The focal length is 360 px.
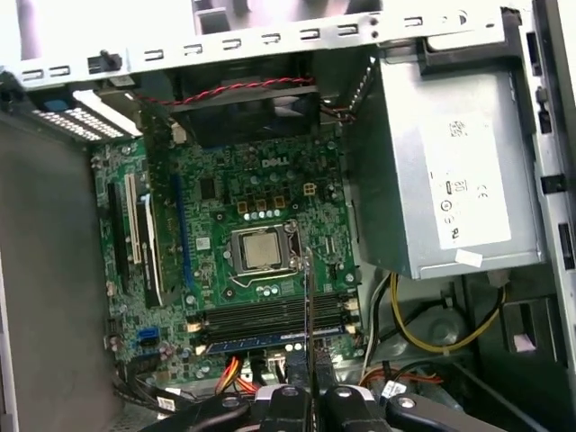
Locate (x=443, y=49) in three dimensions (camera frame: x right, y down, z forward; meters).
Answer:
(0.090, -0.097, 0.202)

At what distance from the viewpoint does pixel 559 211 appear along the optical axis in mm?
200

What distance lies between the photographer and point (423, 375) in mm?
330

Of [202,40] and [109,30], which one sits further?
[109,30]

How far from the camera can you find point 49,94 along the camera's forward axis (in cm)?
21.6

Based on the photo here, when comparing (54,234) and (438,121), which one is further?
(54,234)

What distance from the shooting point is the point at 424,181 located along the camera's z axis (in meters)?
0.210

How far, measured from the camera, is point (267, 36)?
0.197 m

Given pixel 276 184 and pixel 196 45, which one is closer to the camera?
pixel 196 45

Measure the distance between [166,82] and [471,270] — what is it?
0.213 meters

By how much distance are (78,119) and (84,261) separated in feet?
0.411

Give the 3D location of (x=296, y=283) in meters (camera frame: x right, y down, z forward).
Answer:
(0.010, 0.062, 0.349)

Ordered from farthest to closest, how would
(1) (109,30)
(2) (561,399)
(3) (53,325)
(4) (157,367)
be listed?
1. (1) (109,30)
2. (4) (157,367)
3. (3) (53,325)
4. (2) (561,399)

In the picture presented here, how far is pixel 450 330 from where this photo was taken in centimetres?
35.6

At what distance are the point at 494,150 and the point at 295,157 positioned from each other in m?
0.184

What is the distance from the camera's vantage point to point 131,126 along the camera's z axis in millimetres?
321

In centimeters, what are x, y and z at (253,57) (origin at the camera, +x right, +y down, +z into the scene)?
(-1.8, -9.1, 19.8)

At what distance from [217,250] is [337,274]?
0.393 ft

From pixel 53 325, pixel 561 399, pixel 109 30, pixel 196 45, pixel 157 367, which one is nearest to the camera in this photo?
pixel 196 45

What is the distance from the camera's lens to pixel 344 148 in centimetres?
35.7

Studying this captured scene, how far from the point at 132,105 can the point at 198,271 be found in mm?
159

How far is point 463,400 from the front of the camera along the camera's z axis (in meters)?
0.279

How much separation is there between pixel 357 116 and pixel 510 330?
0.605 feet
